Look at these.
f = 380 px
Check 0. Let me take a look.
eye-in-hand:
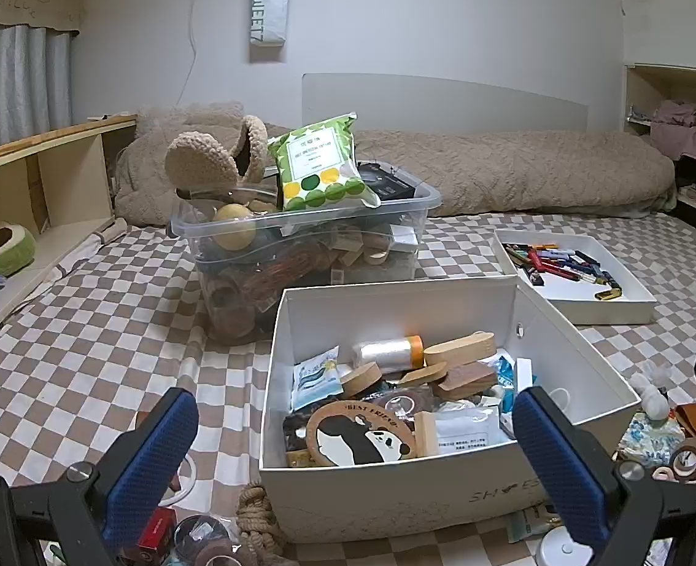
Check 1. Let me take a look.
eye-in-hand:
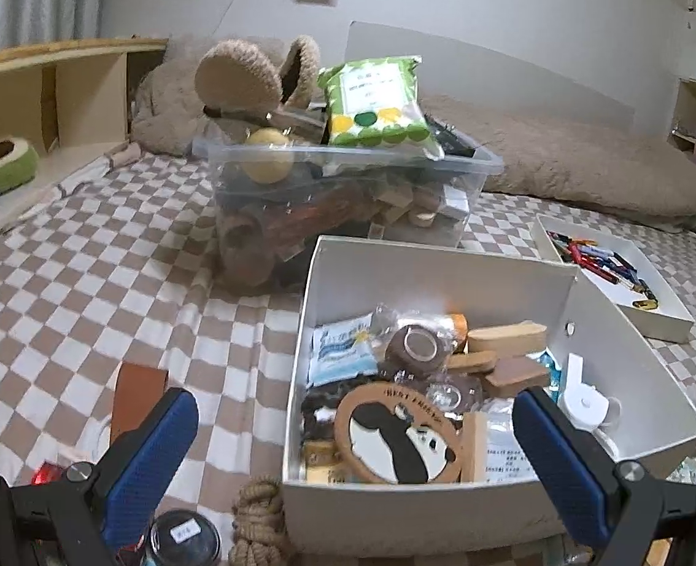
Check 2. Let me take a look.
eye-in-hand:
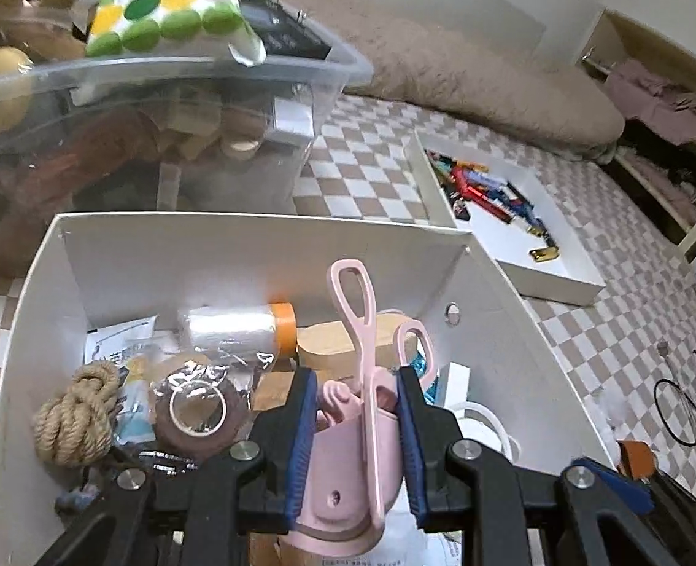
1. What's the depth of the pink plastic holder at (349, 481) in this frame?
9.4 cm.
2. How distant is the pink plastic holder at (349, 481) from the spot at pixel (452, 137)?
80.3 cm.
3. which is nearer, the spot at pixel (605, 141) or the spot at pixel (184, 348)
The spot at pixel (184, 348).
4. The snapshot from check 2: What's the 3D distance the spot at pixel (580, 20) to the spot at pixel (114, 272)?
168.3 cm.
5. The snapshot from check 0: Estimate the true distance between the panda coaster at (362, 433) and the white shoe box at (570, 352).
23.6 cm.
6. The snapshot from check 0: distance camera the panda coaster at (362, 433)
31.3 cm.
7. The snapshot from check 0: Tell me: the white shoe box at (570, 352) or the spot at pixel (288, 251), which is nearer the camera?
The white shoe box at (570, 352).
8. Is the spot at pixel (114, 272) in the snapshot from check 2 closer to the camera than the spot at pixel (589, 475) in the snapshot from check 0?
No.
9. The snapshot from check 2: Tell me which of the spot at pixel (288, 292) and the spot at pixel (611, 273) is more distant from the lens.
The spot at pixel (611, 273).
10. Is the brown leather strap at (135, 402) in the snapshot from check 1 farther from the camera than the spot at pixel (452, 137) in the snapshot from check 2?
No.
